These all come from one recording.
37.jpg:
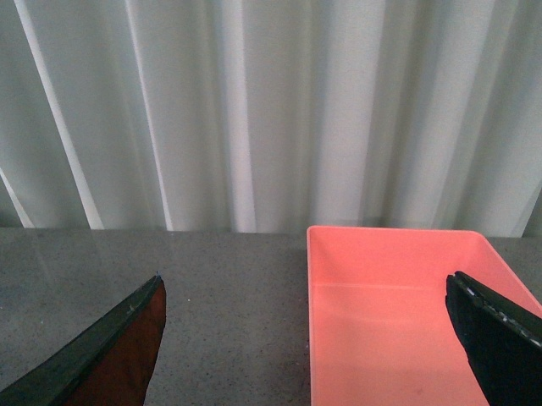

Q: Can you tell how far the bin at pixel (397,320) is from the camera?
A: 45.7 cm.
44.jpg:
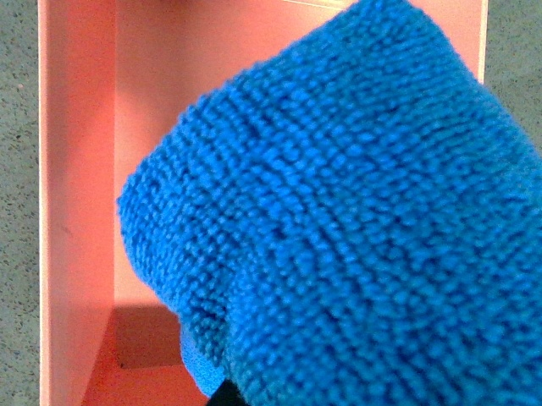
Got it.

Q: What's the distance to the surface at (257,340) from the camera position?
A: 5.8 cm.
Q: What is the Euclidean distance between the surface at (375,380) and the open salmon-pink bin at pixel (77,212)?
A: 18.8 cm.
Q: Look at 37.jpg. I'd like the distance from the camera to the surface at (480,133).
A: 58.4 cm.
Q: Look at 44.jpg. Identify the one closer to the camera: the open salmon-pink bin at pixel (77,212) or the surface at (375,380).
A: The surface at (375,380).
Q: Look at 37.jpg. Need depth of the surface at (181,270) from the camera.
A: 56.0 cm.
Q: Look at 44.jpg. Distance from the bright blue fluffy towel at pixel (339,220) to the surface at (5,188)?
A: 27.5 cm.
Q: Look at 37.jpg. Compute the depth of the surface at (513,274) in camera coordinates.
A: 39.1 cm.
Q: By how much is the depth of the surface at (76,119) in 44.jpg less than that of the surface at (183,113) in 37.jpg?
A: 38.7 cm.
